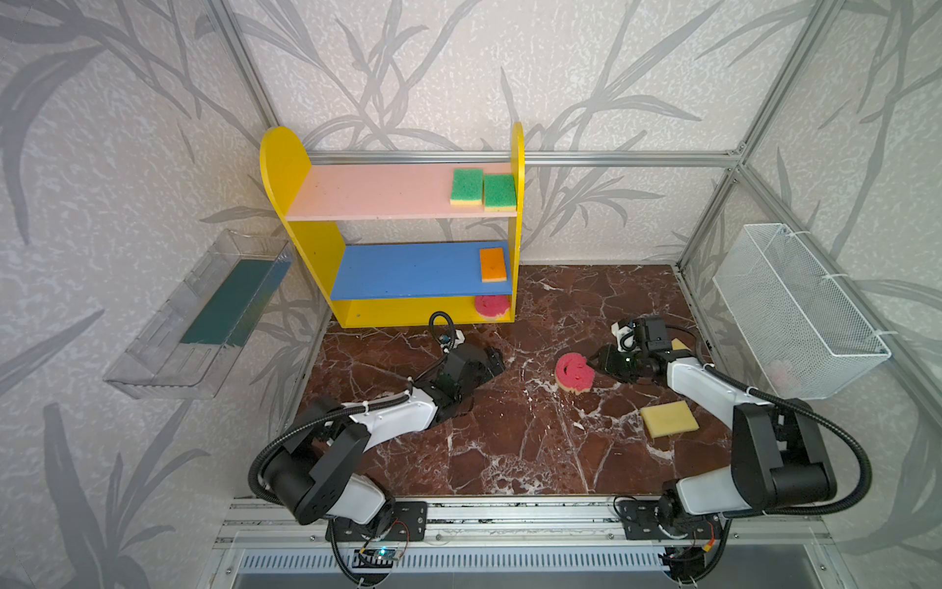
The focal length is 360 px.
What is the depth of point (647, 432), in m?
0.872
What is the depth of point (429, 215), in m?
0.769
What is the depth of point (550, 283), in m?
1.188
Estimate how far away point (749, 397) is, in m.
0.499
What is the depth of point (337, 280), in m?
1.011
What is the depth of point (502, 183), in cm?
80.5
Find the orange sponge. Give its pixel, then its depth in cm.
(492, 259), 103.1 cm
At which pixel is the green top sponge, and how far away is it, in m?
(466, 189), 0.790 m
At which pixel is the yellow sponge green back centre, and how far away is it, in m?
(500, 191), 0.787 m
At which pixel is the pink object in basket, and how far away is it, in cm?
(786, 377), 73.2 cm
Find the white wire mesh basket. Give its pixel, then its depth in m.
(816, 346), 0.624 m
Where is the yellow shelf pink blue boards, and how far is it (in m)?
(366, 285), 0.980 m
